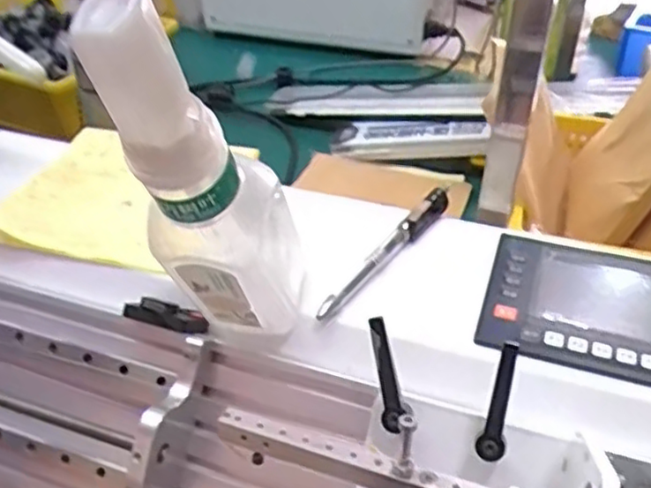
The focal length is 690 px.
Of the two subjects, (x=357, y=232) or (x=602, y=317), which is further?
(x=357, y=232)

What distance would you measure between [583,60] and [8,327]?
112.1 centimetres

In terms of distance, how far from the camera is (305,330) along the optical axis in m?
0.39

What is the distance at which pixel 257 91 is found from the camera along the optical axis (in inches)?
50.43

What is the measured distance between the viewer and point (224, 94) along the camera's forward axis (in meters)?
1.29

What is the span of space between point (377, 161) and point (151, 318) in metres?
0.52

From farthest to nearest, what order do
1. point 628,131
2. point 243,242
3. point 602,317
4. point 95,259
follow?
point 628,131 → point 95,259 → point 602,317 → point 243,242

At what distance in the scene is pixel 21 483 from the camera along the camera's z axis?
45.5 cm

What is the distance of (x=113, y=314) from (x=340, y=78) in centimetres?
113.3

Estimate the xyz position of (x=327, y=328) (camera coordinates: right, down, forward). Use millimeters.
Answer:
(1, 48, 390)

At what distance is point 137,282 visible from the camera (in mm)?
448

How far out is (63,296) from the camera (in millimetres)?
473

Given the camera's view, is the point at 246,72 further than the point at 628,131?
Yes

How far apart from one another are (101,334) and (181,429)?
3.63 inches

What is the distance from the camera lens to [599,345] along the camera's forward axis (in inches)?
14.21

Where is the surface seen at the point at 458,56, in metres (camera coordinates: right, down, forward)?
(0.221, -0.311, 1.145)

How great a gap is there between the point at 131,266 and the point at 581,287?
29.0cm

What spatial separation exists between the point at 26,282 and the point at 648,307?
0.41 m

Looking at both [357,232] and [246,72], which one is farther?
[246,72]

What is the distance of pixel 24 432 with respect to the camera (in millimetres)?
426

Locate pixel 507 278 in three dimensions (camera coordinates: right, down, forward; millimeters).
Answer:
(107, 20, 407)

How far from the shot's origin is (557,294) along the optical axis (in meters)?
0.39

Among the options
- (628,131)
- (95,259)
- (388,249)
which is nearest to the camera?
(388,249)
